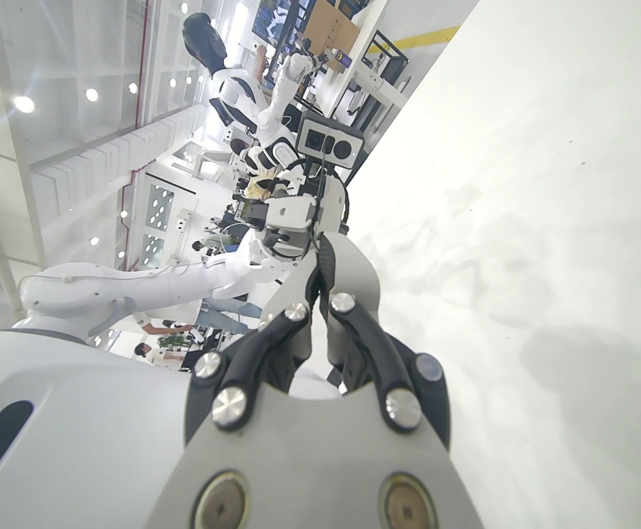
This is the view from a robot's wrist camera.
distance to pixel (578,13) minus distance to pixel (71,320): -15.3 centimetres
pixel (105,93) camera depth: 359.7 centimetres
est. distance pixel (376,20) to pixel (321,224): 144.5 centimetres
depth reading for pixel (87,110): 346.5 centimetres
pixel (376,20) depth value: 109.5 centimetres
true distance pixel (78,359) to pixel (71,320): 14.2 centimetres
